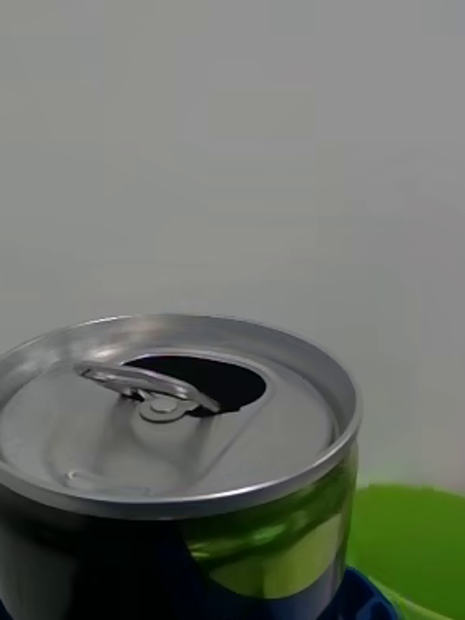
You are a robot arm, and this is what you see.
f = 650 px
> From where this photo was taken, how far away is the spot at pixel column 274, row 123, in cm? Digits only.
34.3
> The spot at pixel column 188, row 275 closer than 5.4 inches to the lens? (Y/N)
N
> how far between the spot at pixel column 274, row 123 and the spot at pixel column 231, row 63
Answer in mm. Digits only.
37
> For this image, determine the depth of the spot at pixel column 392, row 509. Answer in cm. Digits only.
44.5
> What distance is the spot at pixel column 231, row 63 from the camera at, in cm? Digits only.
32.4
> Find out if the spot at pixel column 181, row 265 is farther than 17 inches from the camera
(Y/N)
N
